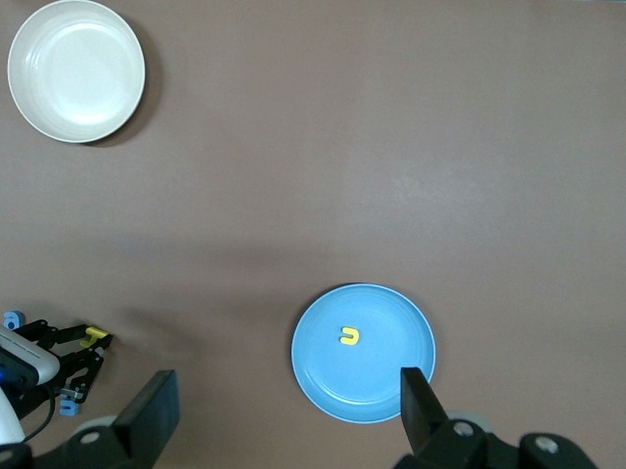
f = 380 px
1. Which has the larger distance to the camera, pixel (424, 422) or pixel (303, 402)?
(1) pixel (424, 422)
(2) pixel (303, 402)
(2) pixel (303, 402)
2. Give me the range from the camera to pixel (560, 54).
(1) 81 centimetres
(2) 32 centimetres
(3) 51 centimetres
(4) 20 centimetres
(3) 51 centimetres
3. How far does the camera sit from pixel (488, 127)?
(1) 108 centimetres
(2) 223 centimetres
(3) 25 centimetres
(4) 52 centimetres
(4) 52 centimetres
